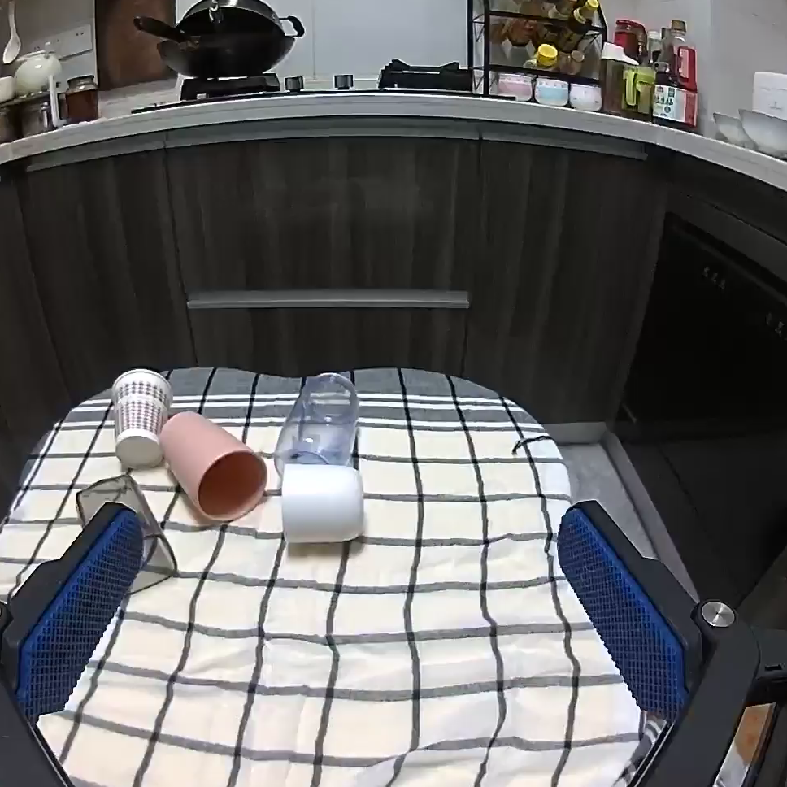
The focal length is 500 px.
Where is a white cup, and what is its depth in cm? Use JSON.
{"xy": [322, 500], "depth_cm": 39.3}
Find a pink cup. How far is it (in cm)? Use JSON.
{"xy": [222, 493], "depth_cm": 45.8}
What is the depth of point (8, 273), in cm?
90.8
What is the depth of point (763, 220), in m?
0.546
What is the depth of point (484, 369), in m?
1.107
